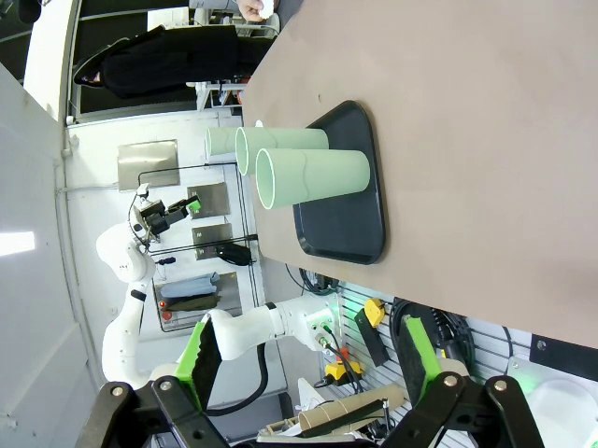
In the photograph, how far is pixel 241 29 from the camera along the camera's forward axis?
2831 mm

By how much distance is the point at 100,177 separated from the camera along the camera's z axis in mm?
3686

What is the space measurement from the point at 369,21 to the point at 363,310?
0.656m

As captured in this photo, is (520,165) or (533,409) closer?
(520,165)

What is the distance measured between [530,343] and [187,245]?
3989 millimetres

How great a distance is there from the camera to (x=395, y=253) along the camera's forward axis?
1.561 feet

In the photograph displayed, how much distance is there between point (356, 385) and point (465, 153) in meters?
0.763

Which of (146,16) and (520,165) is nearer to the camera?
(520,165)

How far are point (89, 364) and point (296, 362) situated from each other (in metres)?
2.777

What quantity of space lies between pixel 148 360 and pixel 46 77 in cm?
381.9

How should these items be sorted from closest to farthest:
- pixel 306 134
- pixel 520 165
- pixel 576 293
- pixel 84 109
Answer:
1. pixel 576 293
2. pixel 520 165
3. pixel 306 134
4. pixel 84 109

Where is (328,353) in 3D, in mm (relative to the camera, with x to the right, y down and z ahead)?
(79, 388, 1034)

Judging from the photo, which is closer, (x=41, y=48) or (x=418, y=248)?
(x=418, y=248)

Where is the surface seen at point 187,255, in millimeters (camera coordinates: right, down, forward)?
(-1426, 288, 3988)

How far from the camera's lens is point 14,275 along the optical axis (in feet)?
6.851

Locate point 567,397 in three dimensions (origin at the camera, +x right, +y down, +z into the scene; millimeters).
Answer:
(354, 222, 315)

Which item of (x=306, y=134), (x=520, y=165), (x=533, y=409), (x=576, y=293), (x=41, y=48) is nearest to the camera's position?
(x=576, y=293)

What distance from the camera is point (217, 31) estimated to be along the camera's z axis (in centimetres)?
203.4

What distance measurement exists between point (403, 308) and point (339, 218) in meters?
0.234

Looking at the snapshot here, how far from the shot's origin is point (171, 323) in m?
3.968

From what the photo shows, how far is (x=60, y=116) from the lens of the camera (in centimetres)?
324.0

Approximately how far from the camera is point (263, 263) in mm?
4366

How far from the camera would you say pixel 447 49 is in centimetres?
31.9
